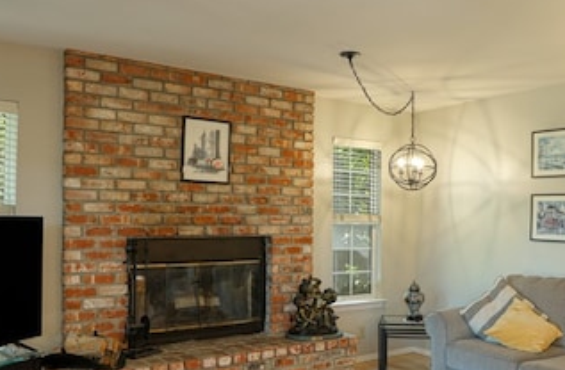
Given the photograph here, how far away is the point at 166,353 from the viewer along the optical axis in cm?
422

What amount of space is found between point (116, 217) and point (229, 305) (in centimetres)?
112

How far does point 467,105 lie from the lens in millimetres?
5267

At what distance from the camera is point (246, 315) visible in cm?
477

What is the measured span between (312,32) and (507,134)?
90.6 inches

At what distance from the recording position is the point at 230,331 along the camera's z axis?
4672 mm

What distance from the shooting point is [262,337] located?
4.69 meters

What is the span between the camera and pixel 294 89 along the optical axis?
509 centimetres

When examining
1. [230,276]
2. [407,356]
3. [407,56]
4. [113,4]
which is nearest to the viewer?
[113,4]

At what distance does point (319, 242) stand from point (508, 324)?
6.35ft

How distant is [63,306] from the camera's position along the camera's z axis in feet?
13.4

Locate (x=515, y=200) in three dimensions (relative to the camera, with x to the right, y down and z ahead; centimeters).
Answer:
(202, 13, 479)

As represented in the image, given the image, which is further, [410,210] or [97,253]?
[410,210]

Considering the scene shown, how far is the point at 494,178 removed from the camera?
499 cm

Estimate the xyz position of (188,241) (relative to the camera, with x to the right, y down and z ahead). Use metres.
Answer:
(-0.69, 0.43, 4.48)

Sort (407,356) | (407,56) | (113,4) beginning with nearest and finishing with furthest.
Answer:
(113,4) < (407,56) < (407,356)

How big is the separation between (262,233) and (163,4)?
220 centimetres

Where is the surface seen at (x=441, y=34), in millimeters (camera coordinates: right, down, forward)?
(941, -886, 3384)

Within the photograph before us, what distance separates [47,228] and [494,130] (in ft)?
11.9

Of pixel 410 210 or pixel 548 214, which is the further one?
pixel 410 210

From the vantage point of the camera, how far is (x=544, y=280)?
4233 mm

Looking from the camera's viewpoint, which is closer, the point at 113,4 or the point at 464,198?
the point at 113,4

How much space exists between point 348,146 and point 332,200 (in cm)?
55
